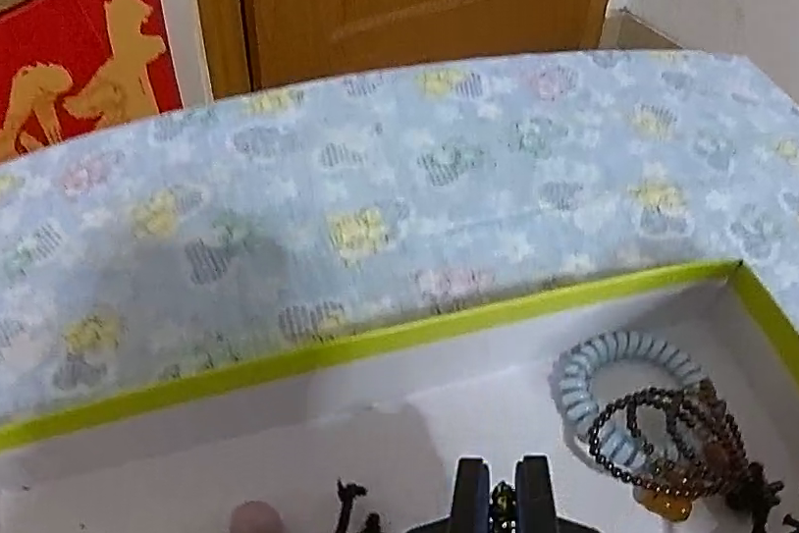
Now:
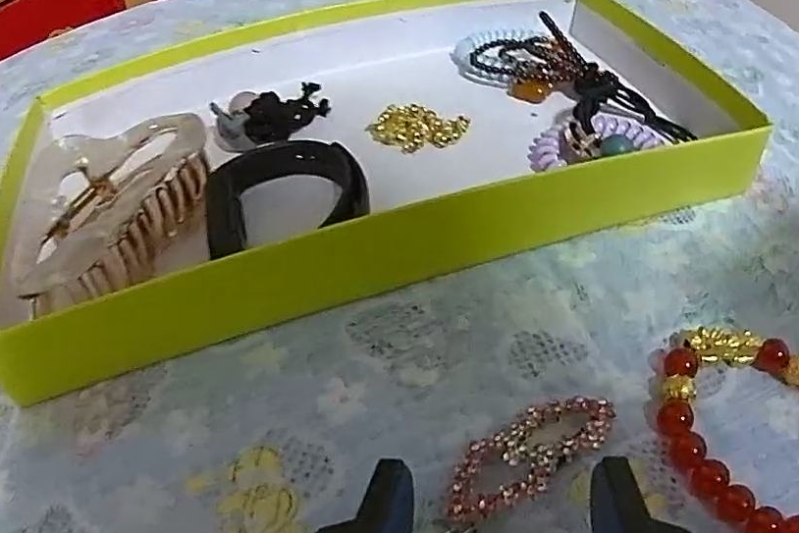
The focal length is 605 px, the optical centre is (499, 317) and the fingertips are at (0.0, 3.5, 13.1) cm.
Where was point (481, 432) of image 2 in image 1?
out of view
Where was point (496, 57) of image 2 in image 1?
[623, 432]
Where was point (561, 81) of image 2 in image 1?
[712, 493]
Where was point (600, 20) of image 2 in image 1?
[752, 327]
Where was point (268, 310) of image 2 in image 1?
out of view
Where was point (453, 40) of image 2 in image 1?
[552, 355]
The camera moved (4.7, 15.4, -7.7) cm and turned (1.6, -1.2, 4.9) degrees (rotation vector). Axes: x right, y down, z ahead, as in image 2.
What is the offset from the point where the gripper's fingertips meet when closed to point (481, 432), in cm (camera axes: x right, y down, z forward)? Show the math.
Same point in image 1: out of view, so can't triangulate
Estimated depth: about 15.3 cm
Right of the camera = (x - centre x) * depth / focal length = (481 - 499) * 15.3 / 605 = -0.5 cm
Down from the camera = (y - centre y) * depth / focal length = (432 - 317) * 15.3 / 605 = 2.9 cm
Offset = (right, down, depth) - fingertips = (-0.5, 2.9, 15.3) - (0.0, 3.5, 13.1) = (-0.5, -0.6, 2.2) cm
Between the fingers? no
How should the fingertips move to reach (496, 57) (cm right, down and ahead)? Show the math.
Same point in image 1: (623, 432)
Lens distortion: large, but it mostly cancels out here
Without the rotation = (623, 432) rotated by (-1.6, 1.2, -4.9) degrees = (647, 438)
Shift in y = 438 - 57 = 381 px
Pixels from centre = 438 - 317 = 121 px
Depth = (focal length * move down - pixels from centre * move ahead) / shift = (605 * 15.4 - 121 * (-7.7)) / 381 = (9317 - (-931.7)) / 381 = 10248.7 / 381 = 26.9 cm
Right of the camera: about -0.2 cm
Down from the camera: about -12.4 cm
Offset = (right, down, depth) - fingertips = (-0.2, -12.4, 26.9) - (0.0, 3.5, 13.1) = (-0.2, -15.9, 13.8) cm
Between the fingers? no
